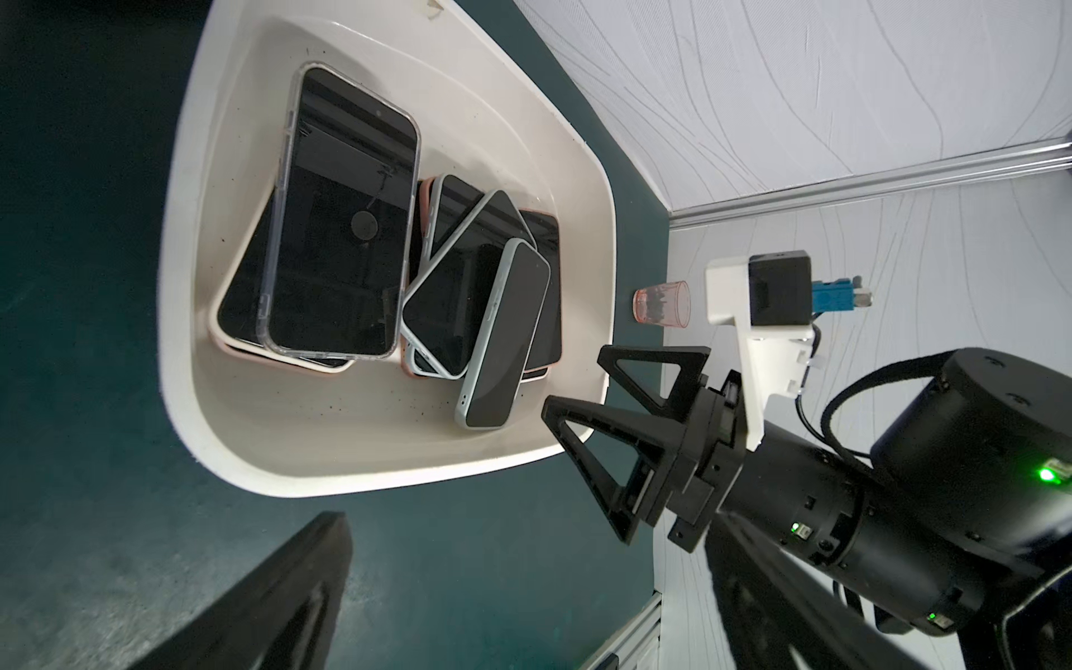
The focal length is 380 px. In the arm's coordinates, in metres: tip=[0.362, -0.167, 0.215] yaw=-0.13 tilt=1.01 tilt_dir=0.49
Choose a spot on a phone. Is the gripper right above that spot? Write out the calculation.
Phone: pixel (522, 277)
Spot straight below the gripper: (264, 432)
Offset right in the image ≈ 0.184 m
Offset up in the image ≈ 0.101 m
Image right, in the arm's axes = (cos(yaw), sin(yaw)) = (cos(-0.13), sin(-0.13)) = (0.992, -0.130)
Image up, in the arm's axes = (-sin(yaw), cos(yaw)) = (0.130, 0.992)
Move = offset right × image right + offset up × image up = 0.184 × (0.992, -0.130) + 0.101 × (0.130, 0.992) = (0.196, 0.076) m
New position = tip + move = (0.362, -0.167) + (0.196, 0.076) = (0.558, -0.091) m
Length of the move = √(0.196² + 0.076²) = 0.210 m
Lined up (within 0.02 m)? 0.210 ≥ 0.02, so no
